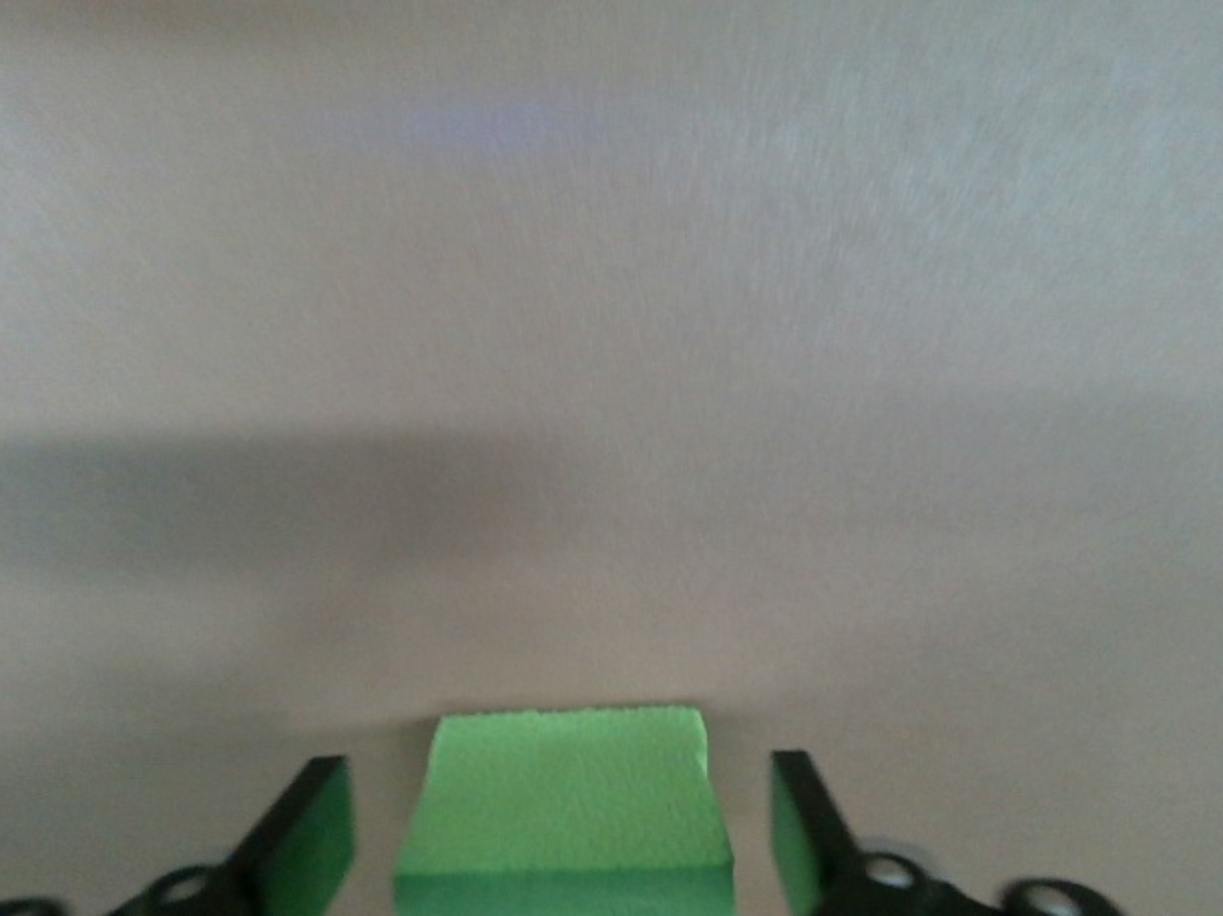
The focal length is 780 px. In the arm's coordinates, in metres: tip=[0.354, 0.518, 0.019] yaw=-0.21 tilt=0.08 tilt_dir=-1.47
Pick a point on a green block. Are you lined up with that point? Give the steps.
Green block: at (567, 838)
Where the gripper would land: (564, 768)
Gap right in the image ≈ 0.001 m
Gap up in the image ≈ 0.000 m
Image right, in the arm's axes = (cos(yaw), sin(yaw)) = (cos(-0.21), sin(-0.21)) = (0.978, -0.208)
Image up, in the arm's axes = (-sin(yaw), cos(yaw)) = (0.208, 0.978)
Move = gap right × image right + gap up × image up = 0.001 × (0.978, -0.208) + 0.000 × (0.208, 0.978) = (0.001, 0.000) m
New position = tip + move = (0.354, 0.518) + (0.001, 0.000) = (0.355, 0.518) m
Length of the move = √(0.001² + 0.000²) = 0.001 m
Lined up (within 0.02 m)? 0.001 < 0.02, so yes
